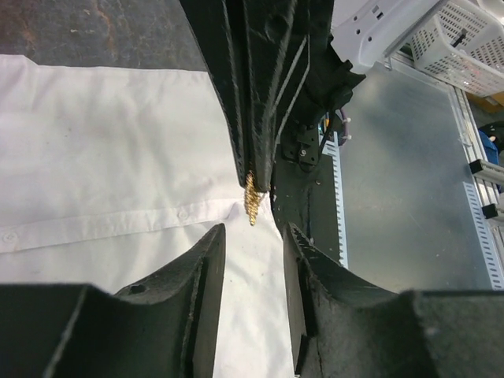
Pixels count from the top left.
Moving the button placket seen at x=110, y=224 horizontally to reach the brooch seen at x=252, y=198: right or left?
Options: right | left
=> right
would the gripper's fingertips end up short of the button placket seen at x=110, y=224 after going 23 cm forward?
Options: Yes | No
=> No
Against the button placket seen at x=110, y=224, is the brooch seen at x=252, y=198 nearer to or farther from the camera? Reply closer or farther.
Options: farther | closer
=> closer
